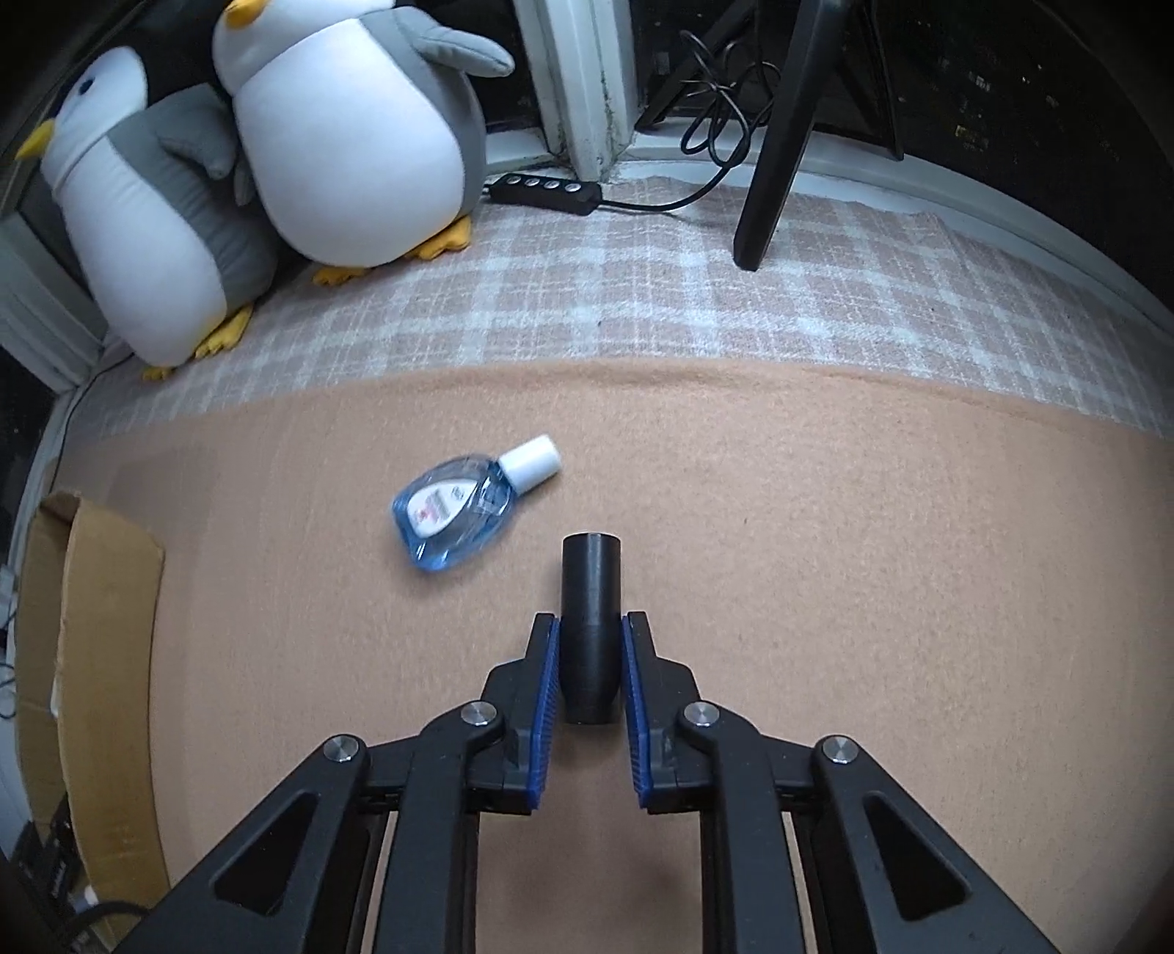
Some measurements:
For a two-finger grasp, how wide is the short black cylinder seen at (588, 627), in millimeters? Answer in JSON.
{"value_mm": 16}

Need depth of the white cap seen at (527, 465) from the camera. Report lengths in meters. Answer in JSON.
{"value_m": 0.141}

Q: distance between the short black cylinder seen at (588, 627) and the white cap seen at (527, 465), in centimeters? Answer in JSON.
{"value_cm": 5.5}

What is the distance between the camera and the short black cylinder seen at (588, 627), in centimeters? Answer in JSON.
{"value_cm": 11.3}

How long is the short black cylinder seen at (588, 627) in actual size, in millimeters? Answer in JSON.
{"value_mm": 51}

